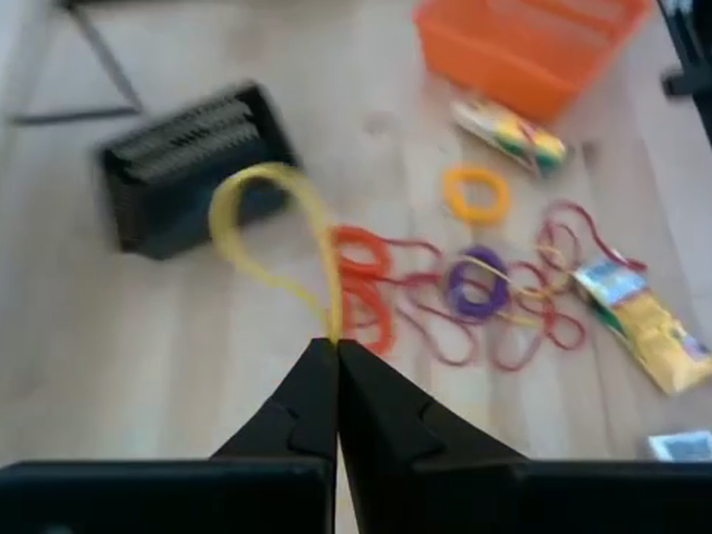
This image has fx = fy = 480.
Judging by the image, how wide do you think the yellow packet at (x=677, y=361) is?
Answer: The yellow packet at (x=677, y=361) has a width of 32 mm.
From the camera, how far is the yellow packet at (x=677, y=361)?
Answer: From the look of it, the yellow packet at (x=677, y=361) is 298 mm from the camera.
